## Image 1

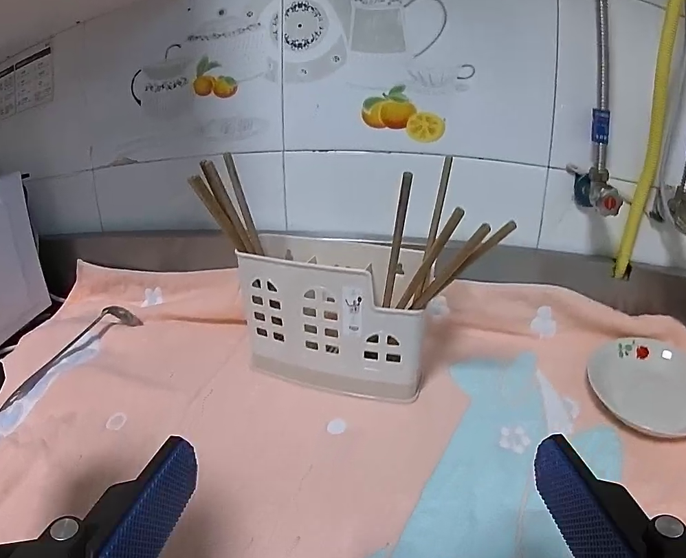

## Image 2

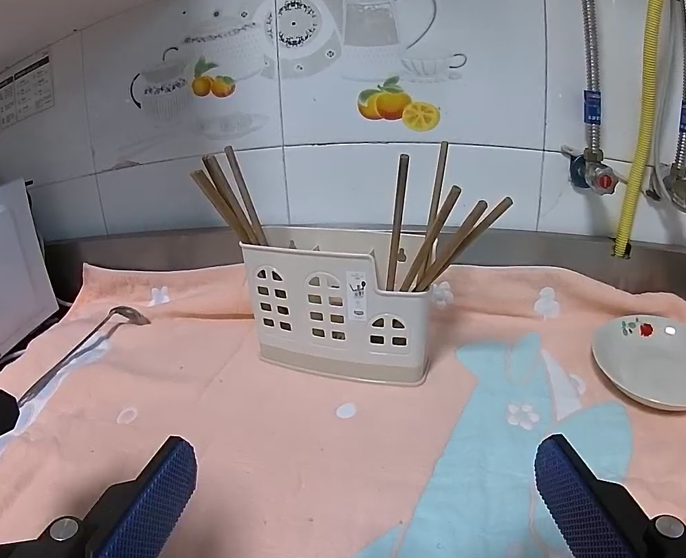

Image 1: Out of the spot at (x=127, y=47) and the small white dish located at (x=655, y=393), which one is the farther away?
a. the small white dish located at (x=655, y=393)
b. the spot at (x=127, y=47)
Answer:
b
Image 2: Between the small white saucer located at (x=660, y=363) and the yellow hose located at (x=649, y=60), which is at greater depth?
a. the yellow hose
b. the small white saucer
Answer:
b
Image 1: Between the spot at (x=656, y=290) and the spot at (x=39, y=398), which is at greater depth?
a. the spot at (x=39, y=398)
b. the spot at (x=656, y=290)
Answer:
b
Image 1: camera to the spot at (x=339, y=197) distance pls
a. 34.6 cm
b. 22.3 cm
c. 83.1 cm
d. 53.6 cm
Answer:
d
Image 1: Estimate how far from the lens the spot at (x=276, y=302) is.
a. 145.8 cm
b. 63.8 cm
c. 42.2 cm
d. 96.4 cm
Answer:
c
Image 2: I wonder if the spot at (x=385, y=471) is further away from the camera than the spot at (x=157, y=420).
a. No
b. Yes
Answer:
a
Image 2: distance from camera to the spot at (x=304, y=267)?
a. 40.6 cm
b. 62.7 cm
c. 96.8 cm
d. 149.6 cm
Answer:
a
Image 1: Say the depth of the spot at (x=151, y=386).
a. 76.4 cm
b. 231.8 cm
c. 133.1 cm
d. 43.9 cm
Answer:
d
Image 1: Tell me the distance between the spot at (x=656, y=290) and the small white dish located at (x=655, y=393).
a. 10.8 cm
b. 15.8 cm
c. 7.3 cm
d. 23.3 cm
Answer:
b
